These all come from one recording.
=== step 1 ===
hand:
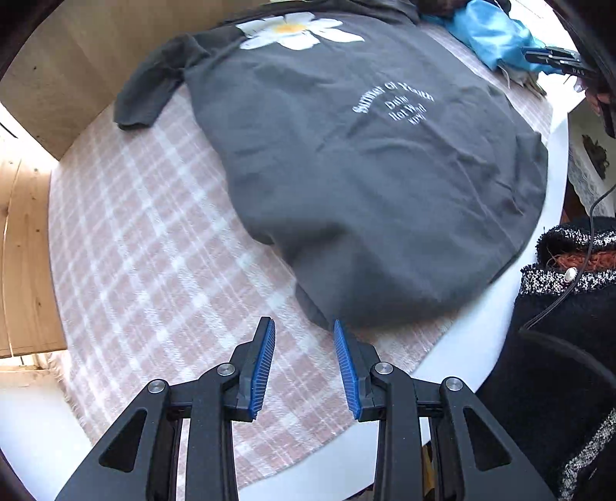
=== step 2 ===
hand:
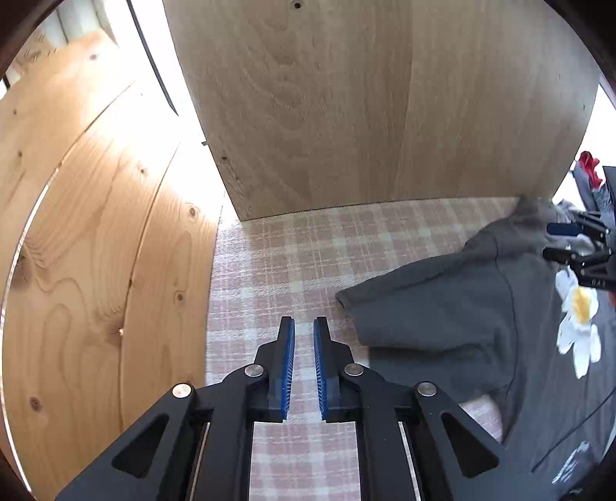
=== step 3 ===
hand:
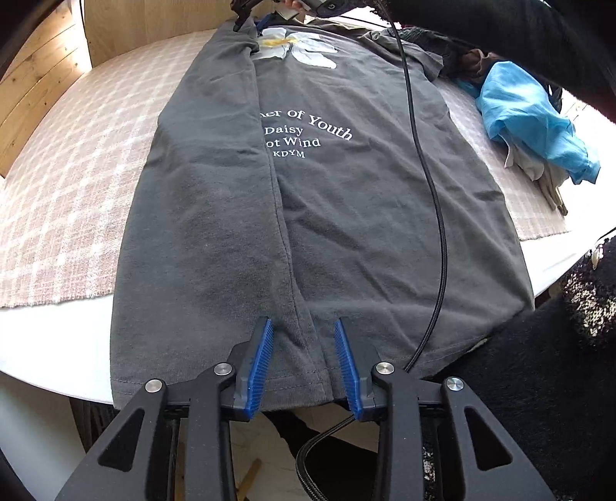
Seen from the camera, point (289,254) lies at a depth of 135 millimetres.
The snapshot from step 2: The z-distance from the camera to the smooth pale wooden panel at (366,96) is 158 millimetres.
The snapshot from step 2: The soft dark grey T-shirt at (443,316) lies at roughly 173 millimetres from the camera.
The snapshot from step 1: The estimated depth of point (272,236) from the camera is 154 millimetres.
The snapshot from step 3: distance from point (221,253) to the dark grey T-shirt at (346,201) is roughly 95 millimetres
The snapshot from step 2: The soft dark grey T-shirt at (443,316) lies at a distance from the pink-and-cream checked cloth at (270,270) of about 160 millimetres.
